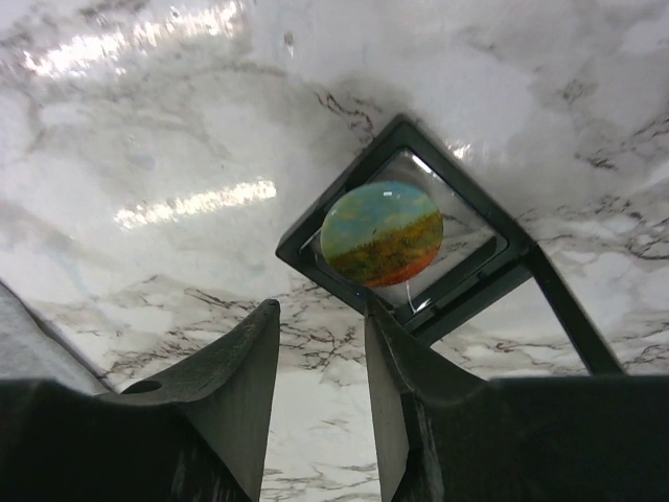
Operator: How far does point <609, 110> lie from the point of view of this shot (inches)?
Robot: 5.2 inches
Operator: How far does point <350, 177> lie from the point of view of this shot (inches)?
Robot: 5.8 inches
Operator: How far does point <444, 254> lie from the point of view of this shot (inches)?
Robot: 6.6 inches
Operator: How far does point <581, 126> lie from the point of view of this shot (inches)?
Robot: 5.3 inches
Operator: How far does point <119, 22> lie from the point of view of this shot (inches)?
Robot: 4.8 inches
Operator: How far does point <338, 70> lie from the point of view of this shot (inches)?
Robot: 5.1 inches
